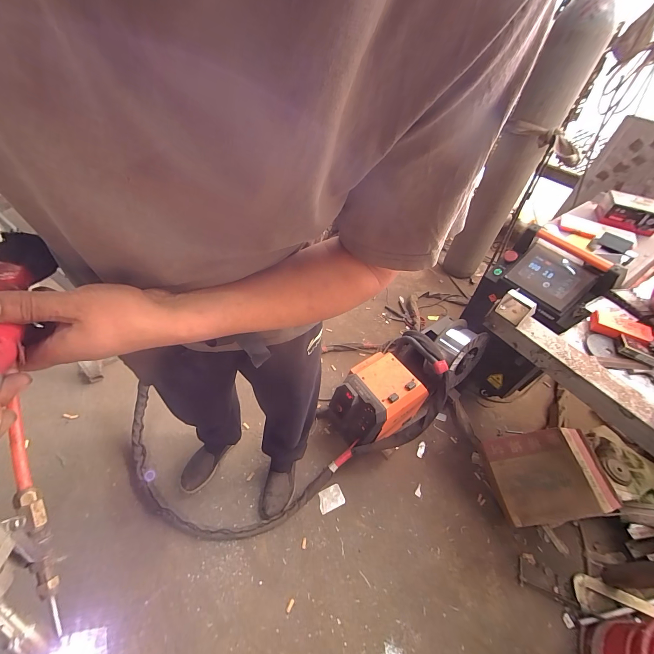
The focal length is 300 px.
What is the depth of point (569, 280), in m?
0.926
